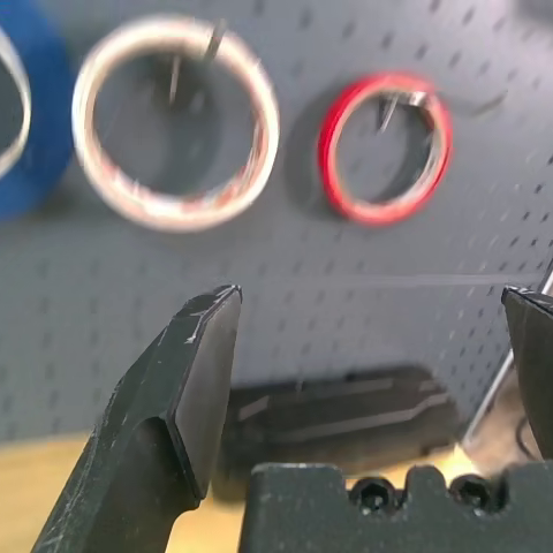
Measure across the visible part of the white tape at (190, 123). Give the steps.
Real size ~ 8.9 cm
Opposite edges: (73, 123), (279, 123)
Apparent size = 279 - 73 = 206 px
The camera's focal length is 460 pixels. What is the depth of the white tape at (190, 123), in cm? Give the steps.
Depth = focal length * real size / apparent size = 460 * 8.9 / 206 = 19.9 cm
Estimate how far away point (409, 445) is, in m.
0.342
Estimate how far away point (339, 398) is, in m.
0.351
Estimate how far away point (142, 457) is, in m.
0.073
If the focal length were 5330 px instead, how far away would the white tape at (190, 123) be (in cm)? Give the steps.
Depth = focal length * real size / apparent size = 5330 * 8.9 / 206 = 230.3 cm
